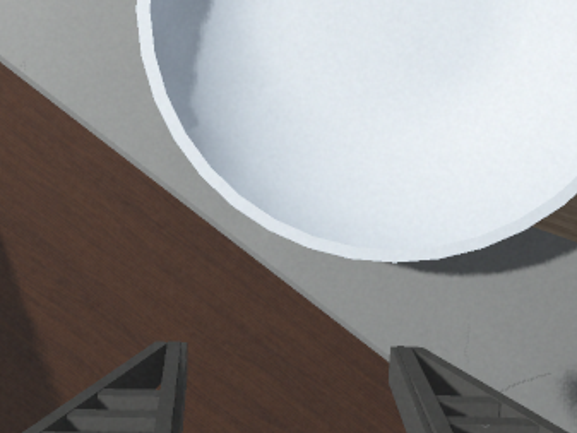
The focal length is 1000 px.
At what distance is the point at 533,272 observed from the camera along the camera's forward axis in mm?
269

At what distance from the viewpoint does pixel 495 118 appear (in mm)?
247

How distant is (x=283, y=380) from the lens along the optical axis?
125.3cm

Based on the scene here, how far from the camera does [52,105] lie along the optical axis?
114.3cm

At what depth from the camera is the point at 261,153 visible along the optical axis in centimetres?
24.0

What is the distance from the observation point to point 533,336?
0.274 meters

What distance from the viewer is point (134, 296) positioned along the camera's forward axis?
1.214 meters
